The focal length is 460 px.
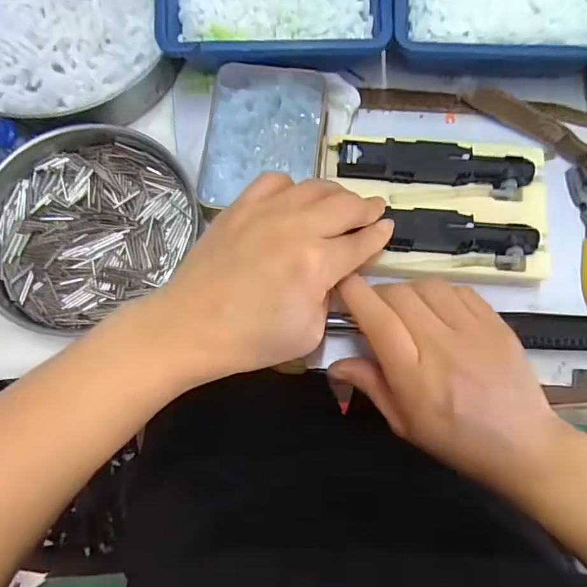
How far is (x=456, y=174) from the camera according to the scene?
0.284 meters

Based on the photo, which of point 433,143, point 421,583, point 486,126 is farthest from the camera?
point 421,583

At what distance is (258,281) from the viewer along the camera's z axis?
20.6 centimetres

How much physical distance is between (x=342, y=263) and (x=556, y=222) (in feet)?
0.574

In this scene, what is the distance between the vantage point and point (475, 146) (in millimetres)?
287

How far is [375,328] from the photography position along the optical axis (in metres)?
0.235

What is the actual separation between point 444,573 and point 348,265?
29.9 centimetres

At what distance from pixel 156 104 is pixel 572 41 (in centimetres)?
26.9

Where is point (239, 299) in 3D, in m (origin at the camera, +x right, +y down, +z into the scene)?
(-0.024, 0.003, 0.207)

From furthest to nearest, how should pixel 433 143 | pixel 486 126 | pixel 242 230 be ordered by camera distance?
pixel 486 126, pixel 433 143, pixel 242 230

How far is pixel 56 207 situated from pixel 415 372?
9.70 inches

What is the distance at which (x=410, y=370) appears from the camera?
0.228 meters

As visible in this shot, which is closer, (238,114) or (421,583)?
(238,114)

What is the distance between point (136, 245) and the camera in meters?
0.293

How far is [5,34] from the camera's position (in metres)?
0.308

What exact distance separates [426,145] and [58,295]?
247 millimetres

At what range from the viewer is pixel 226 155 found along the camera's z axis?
300 millimetres

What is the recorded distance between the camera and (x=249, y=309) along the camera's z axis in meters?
0.206

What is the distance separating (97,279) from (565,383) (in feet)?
0.962

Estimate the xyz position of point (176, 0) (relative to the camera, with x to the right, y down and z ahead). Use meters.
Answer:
(-0.074, -0.184, 0.289)

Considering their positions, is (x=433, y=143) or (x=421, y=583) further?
(x=421, y=583)

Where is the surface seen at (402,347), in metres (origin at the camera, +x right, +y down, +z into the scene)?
(0.054, 0.027, 0.231)

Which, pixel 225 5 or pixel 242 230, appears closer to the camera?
pixel 242 230
